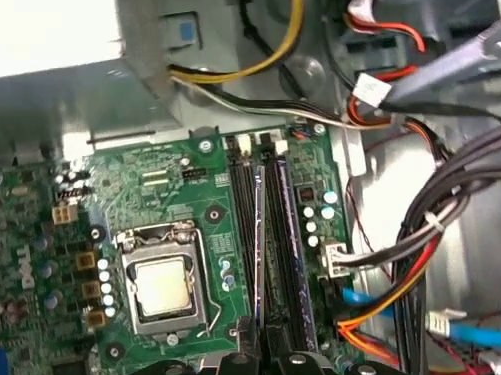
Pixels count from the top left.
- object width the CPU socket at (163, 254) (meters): 0.048
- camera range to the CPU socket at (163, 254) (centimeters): 24.4
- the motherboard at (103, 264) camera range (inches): 9.5
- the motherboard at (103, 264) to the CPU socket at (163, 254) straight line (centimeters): 3.7
